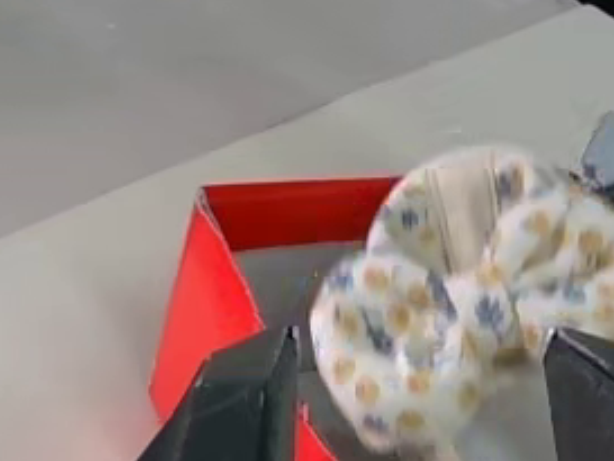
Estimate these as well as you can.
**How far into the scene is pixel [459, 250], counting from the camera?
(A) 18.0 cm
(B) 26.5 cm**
(A) 18.0 cm

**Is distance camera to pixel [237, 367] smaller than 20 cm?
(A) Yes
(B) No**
(A) Yes

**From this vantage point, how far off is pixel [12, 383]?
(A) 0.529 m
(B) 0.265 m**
(B) 0.265 m

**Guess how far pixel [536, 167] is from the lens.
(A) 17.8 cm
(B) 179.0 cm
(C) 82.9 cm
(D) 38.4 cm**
(A) 17.8 cm

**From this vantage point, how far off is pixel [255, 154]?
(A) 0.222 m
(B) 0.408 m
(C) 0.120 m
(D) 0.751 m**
(B) 0.408 m

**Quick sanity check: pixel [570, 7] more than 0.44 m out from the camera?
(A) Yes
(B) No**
(A) Yes

